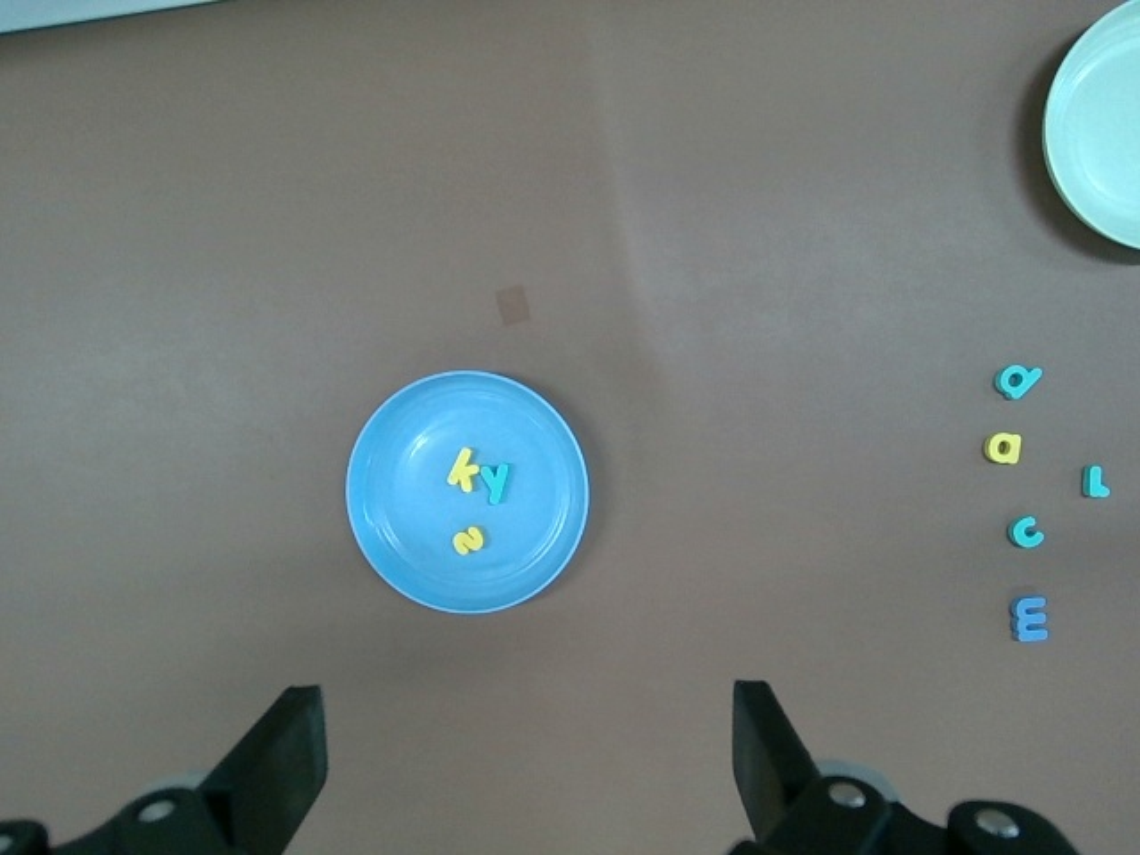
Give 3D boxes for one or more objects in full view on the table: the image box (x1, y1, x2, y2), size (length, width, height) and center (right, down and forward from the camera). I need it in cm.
1. blue plate: [346, 370, 590, 613]; [19.4, 19.2, 2.1]; [-8.4, 5.4, 57.2] cm

